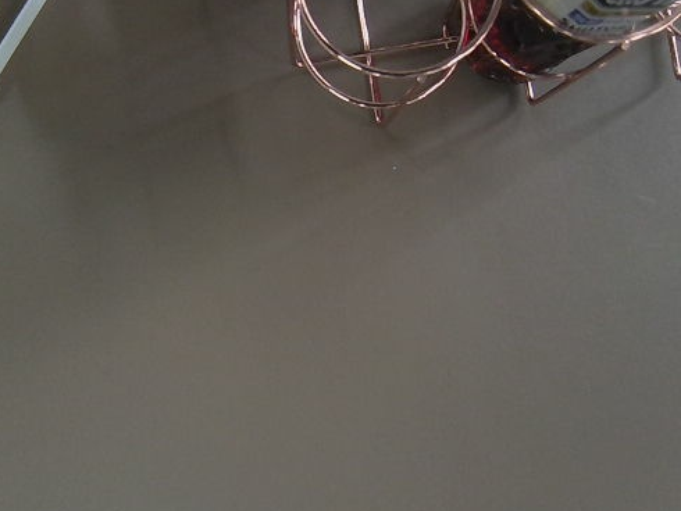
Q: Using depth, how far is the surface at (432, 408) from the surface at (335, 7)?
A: 9.6 in
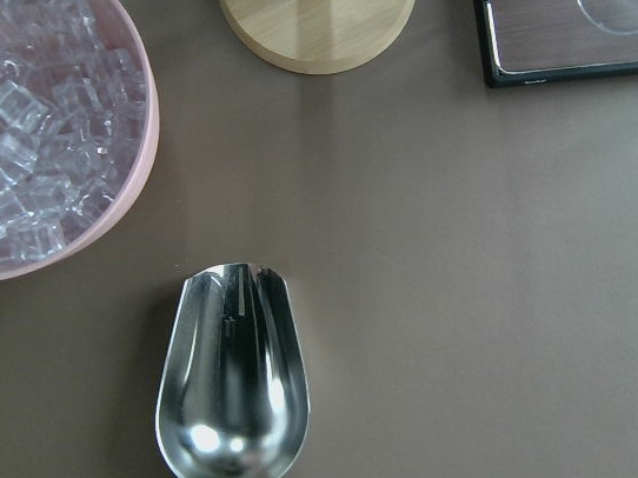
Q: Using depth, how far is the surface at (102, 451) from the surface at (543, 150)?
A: 15.2 in
